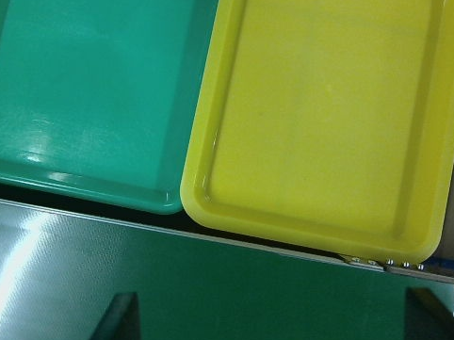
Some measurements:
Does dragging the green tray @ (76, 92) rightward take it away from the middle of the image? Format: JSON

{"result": "no"}

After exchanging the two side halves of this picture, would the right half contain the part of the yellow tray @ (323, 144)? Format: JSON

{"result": "no"}

